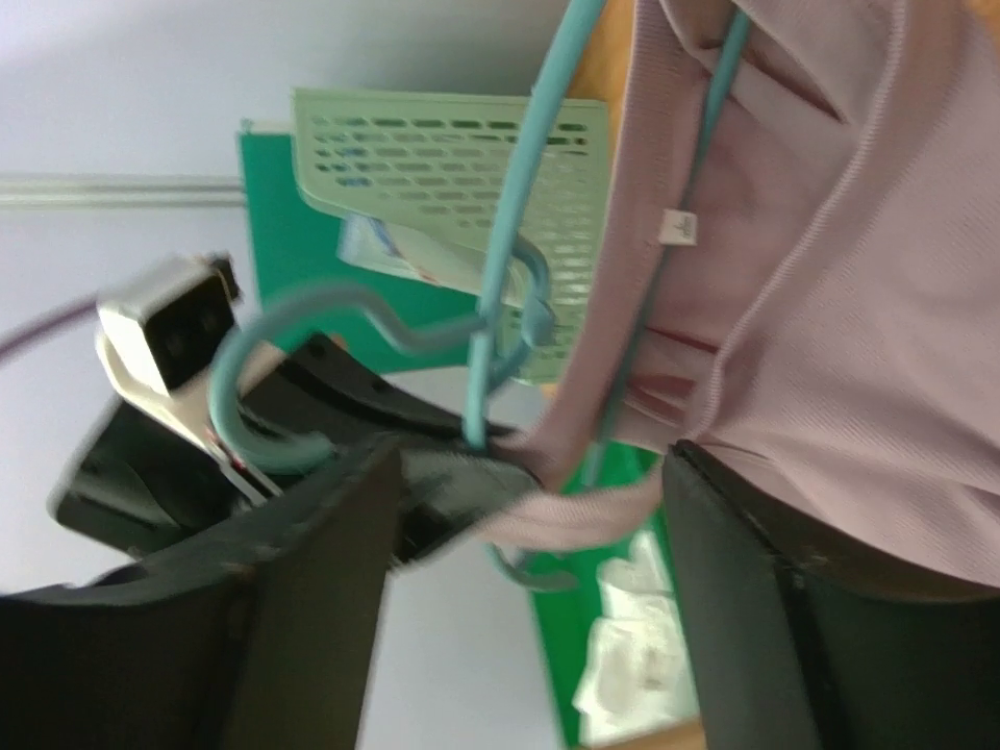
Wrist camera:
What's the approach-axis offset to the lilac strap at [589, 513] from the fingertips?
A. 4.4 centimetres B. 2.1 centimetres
A.
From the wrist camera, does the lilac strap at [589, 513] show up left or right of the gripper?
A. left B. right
B.
